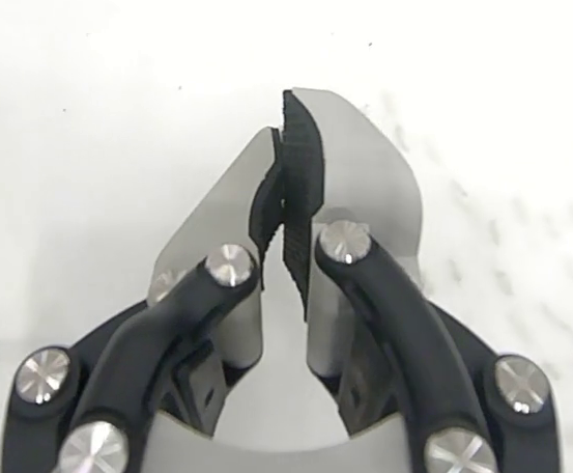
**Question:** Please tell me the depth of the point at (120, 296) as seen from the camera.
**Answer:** approx. 0.150 meters

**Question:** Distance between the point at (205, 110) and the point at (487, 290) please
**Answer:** approx. 0.102 meters

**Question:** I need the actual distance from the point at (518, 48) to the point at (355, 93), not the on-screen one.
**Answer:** approx. 0.060 meters

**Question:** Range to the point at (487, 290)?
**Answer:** approx. 0.157 meters

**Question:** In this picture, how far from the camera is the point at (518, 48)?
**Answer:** approx. 0.162 meters

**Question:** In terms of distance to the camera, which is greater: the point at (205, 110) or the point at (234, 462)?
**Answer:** the point at (205, 110)

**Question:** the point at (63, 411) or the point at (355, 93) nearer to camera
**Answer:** the point at (63, 411)

